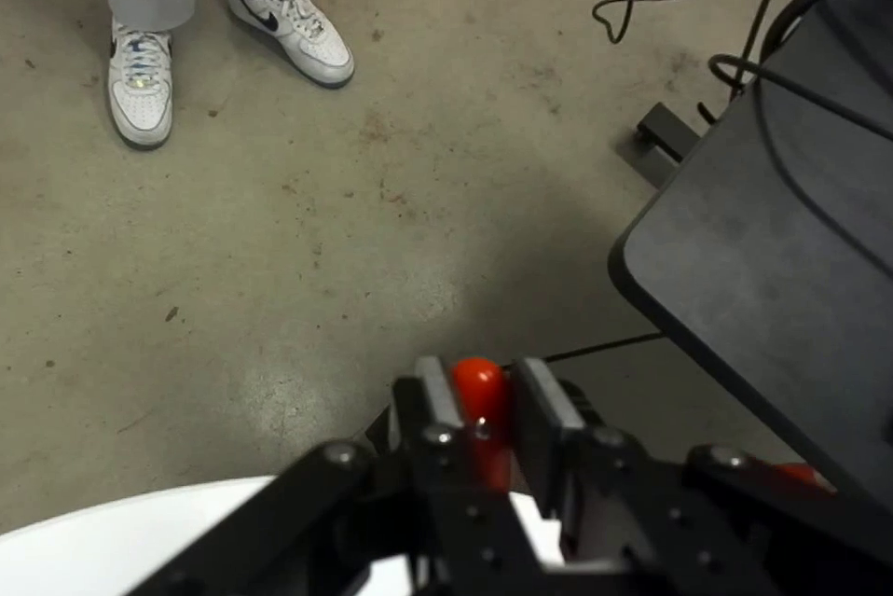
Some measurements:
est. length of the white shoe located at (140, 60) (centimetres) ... 21
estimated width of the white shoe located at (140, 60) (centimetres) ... 11
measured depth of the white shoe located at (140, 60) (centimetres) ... 119
